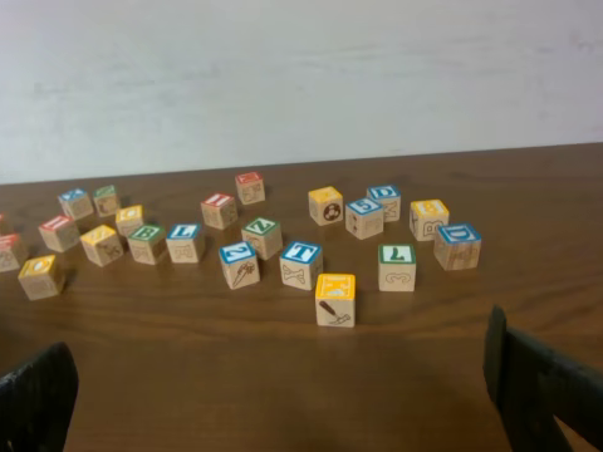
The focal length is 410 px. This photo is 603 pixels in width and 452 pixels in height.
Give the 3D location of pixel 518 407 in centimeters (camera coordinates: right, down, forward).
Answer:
(4.5, 3.8, 8.8)

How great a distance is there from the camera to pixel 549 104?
1.855 feet

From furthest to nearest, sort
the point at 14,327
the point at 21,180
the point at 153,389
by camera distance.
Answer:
the point at 21,180 > the point at 14,327 > the point at 153,389

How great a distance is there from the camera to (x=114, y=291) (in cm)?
38.8

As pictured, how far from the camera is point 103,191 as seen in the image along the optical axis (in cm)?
51.8

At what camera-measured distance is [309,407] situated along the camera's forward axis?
27.0 cm

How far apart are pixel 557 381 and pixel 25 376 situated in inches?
3.86

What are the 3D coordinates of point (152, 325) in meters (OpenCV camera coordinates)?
(-0.129, 0.087, 0.345)

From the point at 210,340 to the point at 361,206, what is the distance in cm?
20.5

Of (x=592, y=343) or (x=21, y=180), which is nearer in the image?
(x=592, y=343)

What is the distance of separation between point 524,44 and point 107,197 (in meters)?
0.564

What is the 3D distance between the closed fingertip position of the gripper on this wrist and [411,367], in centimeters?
22.5

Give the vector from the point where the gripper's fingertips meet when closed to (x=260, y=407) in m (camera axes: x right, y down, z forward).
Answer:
(-0.020, 0.087, 0.178)

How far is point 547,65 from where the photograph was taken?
54.0cm

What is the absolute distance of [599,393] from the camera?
2.68 inches

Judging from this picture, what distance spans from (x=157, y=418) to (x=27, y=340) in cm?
16.2

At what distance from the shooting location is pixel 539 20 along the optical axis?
51.2 centimetres

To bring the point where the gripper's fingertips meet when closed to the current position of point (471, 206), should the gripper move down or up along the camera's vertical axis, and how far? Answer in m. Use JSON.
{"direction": "up", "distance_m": 0.056}

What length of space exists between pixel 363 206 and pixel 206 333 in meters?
0.203

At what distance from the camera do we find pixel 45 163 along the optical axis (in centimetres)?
63.4

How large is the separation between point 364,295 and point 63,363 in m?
0.294

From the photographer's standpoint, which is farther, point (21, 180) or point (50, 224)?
point (21, 180)

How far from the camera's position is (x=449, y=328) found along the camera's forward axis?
0.321 metres

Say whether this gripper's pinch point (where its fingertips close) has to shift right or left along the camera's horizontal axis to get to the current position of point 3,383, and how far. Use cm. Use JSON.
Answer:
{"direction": "left", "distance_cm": 4.6}

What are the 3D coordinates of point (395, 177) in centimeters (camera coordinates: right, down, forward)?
(12.2, -6.4, 54.7)

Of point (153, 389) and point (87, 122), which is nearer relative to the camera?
point (153, 389)

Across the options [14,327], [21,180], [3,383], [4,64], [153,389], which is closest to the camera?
[3,383]
